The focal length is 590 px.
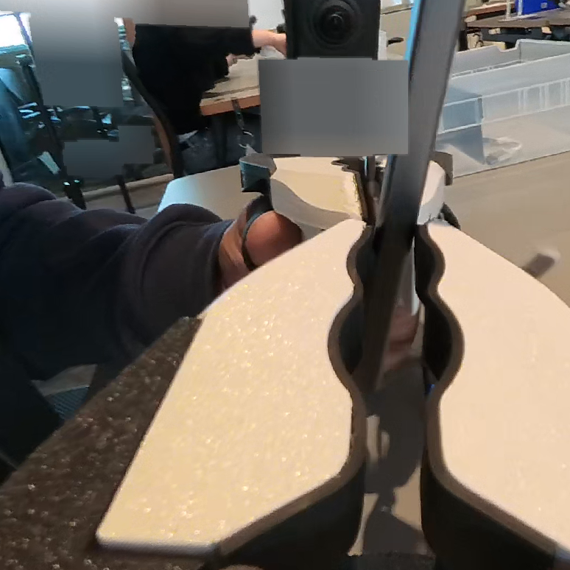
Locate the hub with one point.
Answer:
[431,54]

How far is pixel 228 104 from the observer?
6.185 feet

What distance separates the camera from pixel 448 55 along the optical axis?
11.4 centimetres

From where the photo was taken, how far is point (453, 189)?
56.2 cm

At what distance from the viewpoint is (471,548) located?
70 mm
